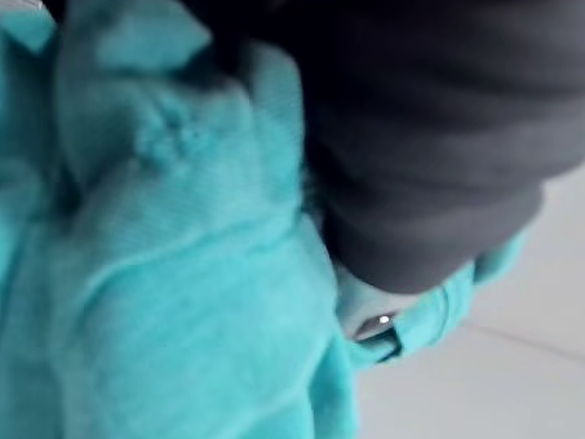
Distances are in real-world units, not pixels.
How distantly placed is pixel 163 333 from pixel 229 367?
24mm

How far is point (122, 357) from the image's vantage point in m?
0.068

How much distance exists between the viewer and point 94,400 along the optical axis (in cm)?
6.8

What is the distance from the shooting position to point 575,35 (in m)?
0.099

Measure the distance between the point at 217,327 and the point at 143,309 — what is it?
0.063 ft

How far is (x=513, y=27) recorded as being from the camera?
0.089 m

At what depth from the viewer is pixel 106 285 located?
7.6cm

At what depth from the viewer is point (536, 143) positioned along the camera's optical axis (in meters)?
0.113

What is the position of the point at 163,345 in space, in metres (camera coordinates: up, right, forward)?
(-0.024, -0.025, 0.071)

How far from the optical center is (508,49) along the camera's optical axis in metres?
0.092

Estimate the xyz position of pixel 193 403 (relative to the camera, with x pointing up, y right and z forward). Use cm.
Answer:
(-3.9, -2.1, 7.8)

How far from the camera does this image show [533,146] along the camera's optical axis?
113mm

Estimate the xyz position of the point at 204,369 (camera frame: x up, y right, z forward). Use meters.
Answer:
(-0.033, -0.019, 0.080)

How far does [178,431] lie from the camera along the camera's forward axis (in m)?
0.075
